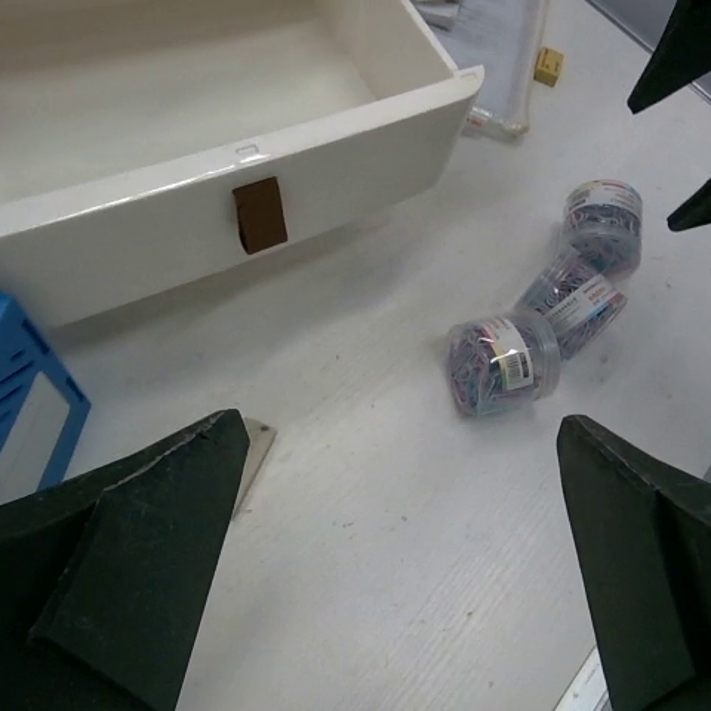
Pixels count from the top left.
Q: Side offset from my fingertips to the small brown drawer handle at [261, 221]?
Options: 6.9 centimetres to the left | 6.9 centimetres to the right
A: 6.9 centimetres to the left
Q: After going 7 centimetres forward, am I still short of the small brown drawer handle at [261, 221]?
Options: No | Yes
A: Yes
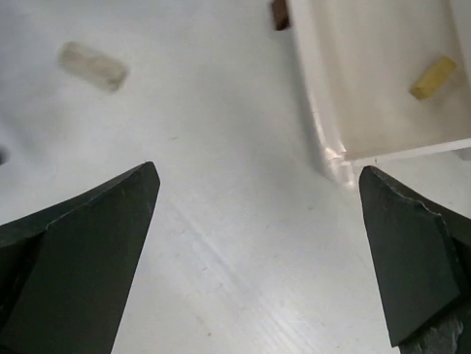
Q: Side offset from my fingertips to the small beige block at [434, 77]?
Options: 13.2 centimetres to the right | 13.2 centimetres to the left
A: 13.2 centimetres to the right
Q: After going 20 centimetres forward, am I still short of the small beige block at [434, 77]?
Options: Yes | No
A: No
